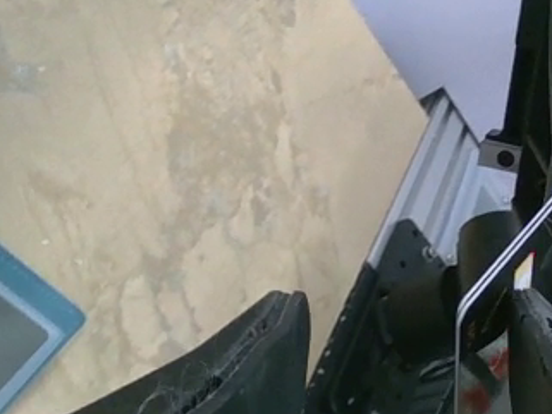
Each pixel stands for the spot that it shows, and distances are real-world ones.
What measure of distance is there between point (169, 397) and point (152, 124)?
1.251 feet

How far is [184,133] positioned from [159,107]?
2.2cm

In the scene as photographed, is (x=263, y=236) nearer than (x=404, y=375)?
Yes

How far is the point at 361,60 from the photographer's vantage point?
2.195 feet

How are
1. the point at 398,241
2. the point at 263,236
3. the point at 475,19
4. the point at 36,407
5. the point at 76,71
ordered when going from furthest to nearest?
the point at 475,19
the point at 398,241
the point at 263,236
the point at 76,71
the point at 36,407

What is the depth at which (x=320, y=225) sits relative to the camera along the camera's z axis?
0.545 m

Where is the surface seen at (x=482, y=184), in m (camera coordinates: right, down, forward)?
(0.217, -0.023, 0.755)

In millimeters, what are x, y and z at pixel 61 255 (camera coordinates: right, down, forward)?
(-101, 23, 392)

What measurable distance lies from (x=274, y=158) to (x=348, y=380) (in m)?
0.161

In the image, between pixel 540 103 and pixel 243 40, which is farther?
pixel 243 40

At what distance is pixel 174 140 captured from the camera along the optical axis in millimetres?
470

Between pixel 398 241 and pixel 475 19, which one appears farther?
pixel 475 19

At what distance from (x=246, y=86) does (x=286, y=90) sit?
4.3cm

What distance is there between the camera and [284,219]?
20.51 inches

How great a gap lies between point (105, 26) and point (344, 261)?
0.747ft

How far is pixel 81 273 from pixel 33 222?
0.034 m

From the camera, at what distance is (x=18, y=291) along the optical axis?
0.331 metres

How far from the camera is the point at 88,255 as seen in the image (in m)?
0.402

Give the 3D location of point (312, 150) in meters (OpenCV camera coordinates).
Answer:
(0.029, -0.043, 0.569)

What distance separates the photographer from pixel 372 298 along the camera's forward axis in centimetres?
54.1

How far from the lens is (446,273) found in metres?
0.512

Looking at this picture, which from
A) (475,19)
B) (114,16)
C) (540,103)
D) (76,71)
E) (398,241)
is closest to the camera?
(540,103)

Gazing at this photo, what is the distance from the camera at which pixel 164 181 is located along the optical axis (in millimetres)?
454
